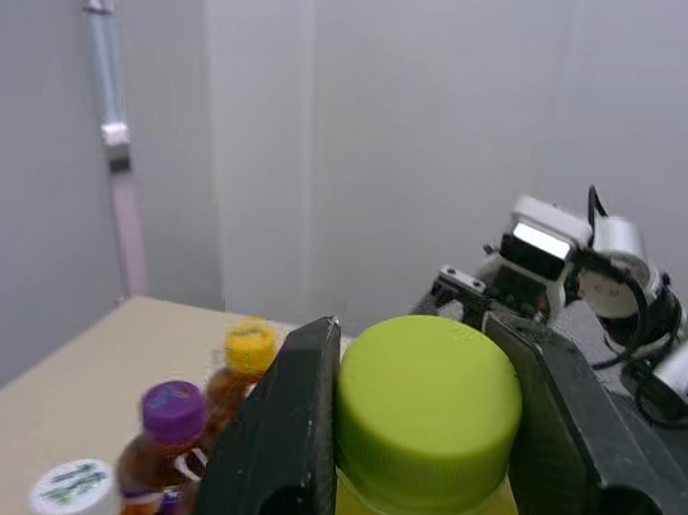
**If I flick the purple cap at (171, 403) sideways toward whichever left-or-right border of the image is closest, does it go right or left?**
left

**If the goal is to get the white cap at (75, 501) nearer the photo's vertical midline, should I tap its left or right side?**
left

**If y increases upward from the bottom of the image, is the y of the white cap at (75, 501) minus the y of the purple cap at (171, 403) positive or negative?**
negative

